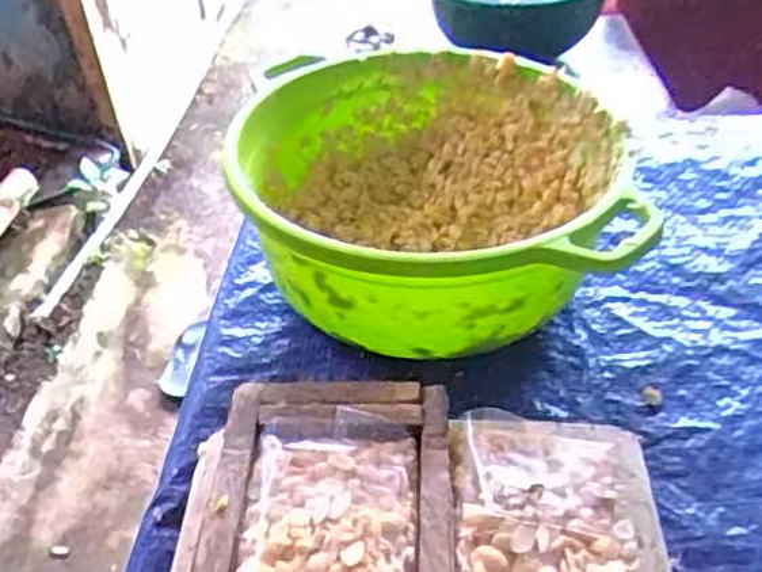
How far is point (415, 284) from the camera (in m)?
0.386
